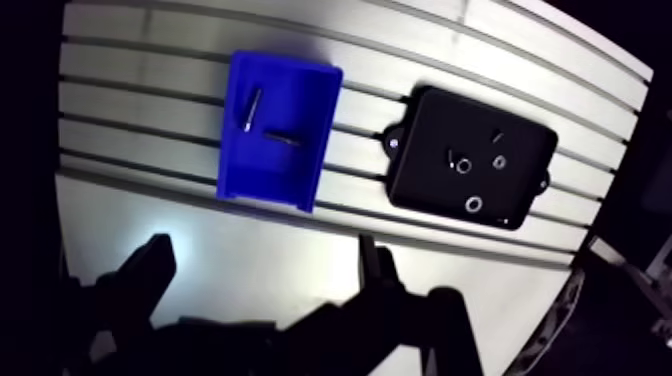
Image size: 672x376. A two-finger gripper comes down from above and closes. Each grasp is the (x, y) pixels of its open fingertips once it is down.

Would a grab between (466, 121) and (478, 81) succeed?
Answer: Yes

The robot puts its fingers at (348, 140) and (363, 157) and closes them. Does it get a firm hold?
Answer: No

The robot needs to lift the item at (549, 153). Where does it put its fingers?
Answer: [[487, 119], [494, 97]]

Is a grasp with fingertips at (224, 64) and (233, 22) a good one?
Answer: No

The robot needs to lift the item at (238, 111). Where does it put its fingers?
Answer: [[302, 135], [346, 130]]

